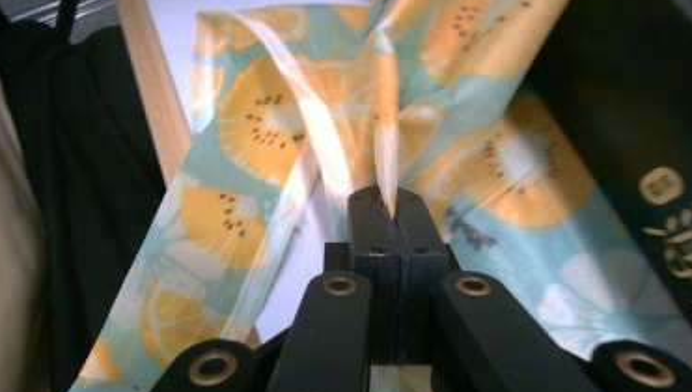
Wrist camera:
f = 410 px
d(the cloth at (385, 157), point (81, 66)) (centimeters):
25.4
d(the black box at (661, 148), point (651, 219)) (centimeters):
2.1
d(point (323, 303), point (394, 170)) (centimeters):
3.9
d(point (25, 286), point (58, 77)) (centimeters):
14.9
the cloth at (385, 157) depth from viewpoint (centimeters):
9.4
